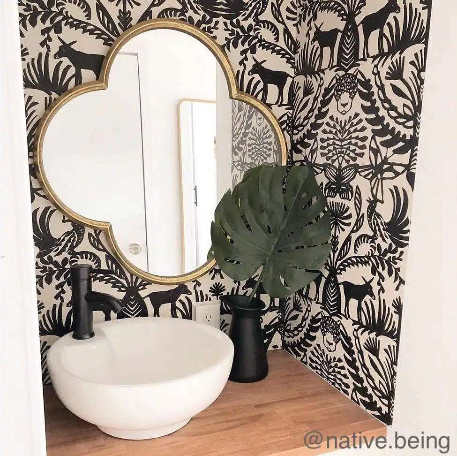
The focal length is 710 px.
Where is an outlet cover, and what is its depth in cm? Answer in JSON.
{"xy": [207, 313], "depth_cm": 190.5}
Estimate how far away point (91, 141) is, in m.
1.748
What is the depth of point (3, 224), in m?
1.011
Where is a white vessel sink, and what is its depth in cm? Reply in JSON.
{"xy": [141, 374], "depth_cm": 171.7}
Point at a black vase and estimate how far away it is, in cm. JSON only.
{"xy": [246, 338], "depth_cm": 179.2}
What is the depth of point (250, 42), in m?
1.873
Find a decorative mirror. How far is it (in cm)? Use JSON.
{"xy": [154, 147], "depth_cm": 180.0}
